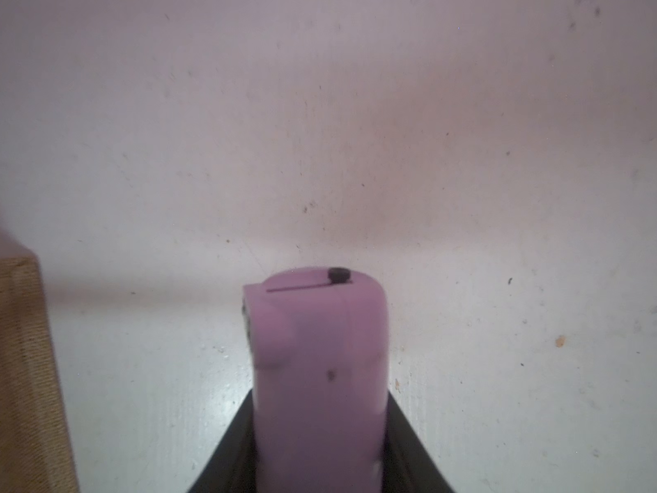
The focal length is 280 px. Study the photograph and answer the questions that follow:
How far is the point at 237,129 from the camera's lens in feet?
0.556

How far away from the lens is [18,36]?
0.162m

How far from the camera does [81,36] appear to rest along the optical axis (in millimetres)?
164

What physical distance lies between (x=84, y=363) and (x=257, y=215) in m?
0.144

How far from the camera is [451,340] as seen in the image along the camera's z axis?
18.1 cm

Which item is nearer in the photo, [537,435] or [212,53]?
[212,53]

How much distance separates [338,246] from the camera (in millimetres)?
176

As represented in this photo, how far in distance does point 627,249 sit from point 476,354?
114mm

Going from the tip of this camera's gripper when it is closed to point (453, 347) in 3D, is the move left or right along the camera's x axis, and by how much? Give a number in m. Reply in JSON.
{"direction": "right", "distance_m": 0.083}

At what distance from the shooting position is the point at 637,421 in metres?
0.190

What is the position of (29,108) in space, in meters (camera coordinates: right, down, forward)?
(-0.186, -0.080, 0.165)

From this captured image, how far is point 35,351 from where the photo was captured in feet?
0.542

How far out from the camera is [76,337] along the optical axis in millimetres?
172

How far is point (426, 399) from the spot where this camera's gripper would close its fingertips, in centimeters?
11.9

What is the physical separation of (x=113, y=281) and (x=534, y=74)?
0.291m

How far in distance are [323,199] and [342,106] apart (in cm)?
5.5

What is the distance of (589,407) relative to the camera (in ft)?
0.617

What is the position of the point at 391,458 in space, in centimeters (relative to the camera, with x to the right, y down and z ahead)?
(1.6, 5.1, 7.2)

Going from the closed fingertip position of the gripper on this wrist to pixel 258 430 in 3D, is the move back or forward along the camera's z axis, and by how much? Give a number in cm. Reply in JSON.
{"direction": "back", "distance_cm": 2.5}

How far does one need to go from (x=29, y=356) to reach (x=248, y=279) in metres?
0.141

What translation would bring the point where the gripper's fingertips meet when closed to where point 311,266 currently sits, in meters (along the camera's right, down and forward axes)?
(-0.009, -0.039, 0.080)

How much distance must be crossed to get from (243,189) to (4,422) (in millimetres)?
188

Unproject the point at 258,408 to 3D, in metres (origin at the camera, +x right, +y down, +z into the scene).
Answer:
(-0.018, 0.038, 0.069)
